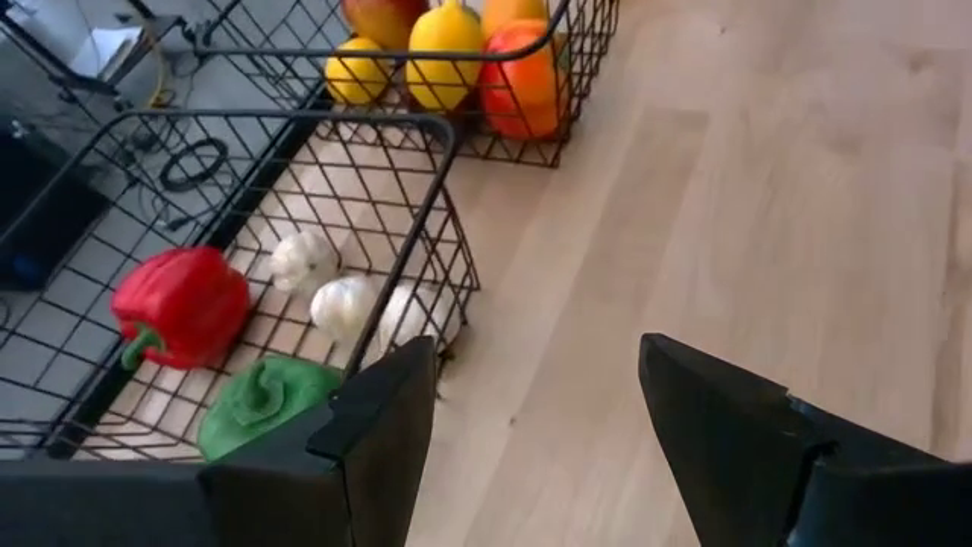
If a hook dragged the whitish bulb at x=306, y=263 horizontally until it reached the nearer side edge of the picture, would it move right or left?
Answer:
left
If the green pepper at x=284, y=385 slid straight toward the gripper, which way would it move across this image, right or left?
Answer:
right
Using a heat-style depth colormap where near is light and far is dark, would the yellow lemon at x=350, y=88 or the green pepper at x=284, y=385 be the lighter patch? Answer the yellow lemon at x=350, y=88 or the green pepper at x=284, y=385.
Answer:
the green pepper
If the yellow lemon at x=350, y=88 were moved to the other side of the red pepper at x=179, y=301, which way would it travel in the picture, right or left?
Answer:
left
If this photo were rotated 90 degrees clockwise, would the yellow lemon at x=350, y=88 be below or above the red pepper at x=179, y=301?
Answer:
below
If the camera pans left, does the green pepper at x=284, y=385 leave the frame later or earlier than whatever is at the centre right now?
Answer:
later
